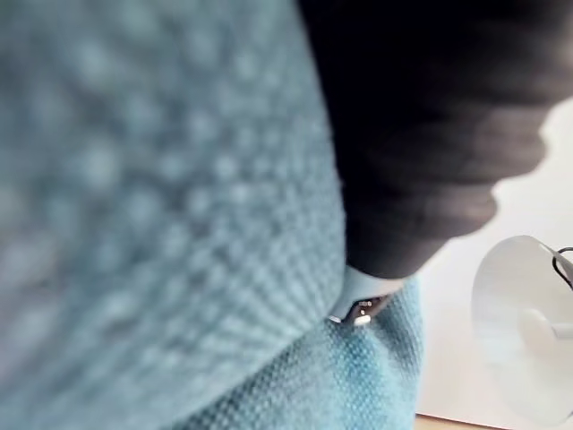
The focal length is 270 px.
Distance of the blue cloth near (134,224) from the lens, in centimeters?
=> About 4.9cm from the camera.
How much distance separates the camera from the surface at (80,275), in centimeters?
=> The depth is 4.6cm.
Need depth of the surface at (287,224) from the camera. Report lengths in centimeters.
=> The depth is 6.8cm.
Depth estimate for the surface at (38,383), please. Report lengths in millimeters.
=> Its depth is about 45mm.
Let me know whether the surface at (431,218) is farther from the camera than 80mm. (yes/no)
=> No.
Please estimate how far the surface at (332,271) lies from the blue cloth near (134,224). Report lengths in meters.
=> The distance is about 0.043m.
